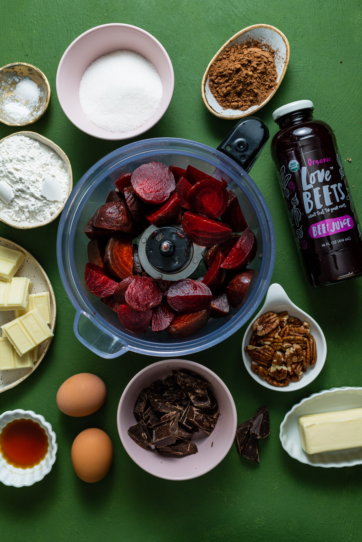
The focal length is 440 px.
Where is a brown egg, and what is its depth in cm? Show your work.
Pixel: (92, 455)
Edges: (90, 483), (94, 428)
Span in pixels = √((94 - 90)² + (483 - 428)²) = 55 px
True span ≈ 5.6 cm
Distance = focal length · true span / span in pixels = 440 · 5.6 / 55 = 44.8 cm
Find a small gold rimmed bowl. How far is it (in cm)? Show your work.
Pixel: (241, 38)
Edges: (213, 114), (278, 29)
Span in pixels = √((278 - 213)² + (114 - 29)²) = 107 px
True span ≈ 10.9 cm
Distance = focal length · true span / span in pixels = 440 · 10.9 / 107 = 44.8 cm
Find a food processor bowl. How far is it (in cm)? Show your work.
Pixel: (76, 243)
Edges: (86, 346), (226, 155)
Span in pixels = √((226 - 86)² + (346 - 155)²) = 237 px
True span ≈ 22.4 cm
Distance = focal length · true span / span in pixels = 440 · 22.4 / 237 = 41.6 cm
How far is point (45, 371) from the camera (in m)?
0.478
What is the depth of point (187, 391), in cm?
44.3
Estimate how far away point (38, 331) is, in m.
0.456
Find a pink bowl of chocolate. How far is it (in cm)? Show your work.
Pixel: (177, 419)
Edges: (155, 363), (198, 476)
Span in pixels = √((198 - 155)² + (476 - 363)²) = 121 px
True span ≈ 12.0 cm
Distance = focal length · true span / span in pixels = 440 · 12.0 / 121 = 43.6 cm
